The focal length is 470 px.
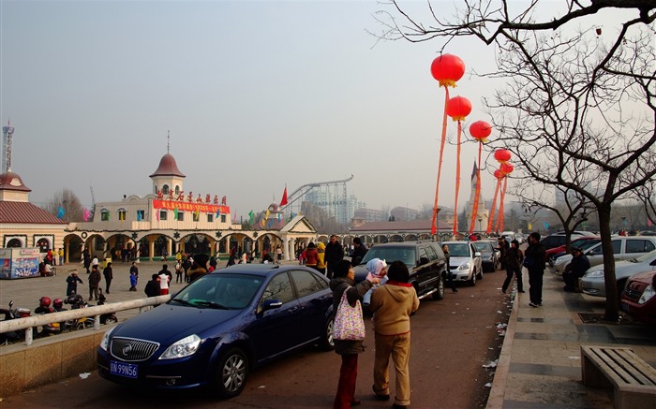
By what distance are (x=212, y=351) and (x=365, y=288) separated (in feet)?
6.50

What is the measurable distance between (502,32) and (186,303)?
609cm

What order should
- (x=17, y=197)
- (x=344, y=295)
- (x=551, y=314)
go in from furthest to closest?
(x=17, y=197), (x=551, y=314), (x=344, y=295)

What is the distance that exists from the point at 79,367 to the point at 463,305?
9.59 meters

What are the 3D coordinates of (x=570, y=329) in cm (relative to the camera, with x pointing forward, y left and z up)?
(912, -473, -245)

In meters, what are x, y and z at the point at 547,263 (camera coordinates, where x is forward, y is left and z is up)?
(27.94, -13.14, -3.53)

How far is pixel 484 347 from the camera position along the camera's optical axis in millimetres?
8180

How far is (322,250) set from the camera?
628 inches

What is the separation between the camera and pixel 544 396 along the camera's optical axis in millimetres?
5469

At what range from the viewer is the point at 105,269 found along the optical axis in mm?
23656

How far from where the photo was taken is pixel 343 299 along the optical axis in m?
5.27

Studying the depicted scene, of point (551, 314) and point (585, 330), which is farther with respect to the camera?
point (551, 314)

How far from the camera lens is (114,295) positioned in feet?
75.0

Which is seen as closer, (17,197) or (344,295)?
(344,295)

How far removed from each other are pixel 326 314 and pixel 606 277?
613 cm

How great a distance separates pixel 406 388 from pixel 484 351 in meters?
3.32

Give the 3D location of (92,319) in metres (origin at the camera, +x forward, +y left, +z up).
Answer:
(9.98, 5.03, -2.46)

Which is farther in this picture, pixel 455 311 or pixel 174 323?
pixel 455 311

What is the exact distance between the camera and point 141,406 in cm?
555

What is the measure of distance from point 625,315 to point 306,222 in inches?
1698

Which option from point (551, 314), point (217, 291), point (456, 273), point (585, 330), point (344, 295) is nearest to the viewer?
point (344, 295)

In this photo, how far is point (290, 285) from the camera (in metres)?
7.24

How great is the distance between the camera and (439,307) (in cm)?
1270
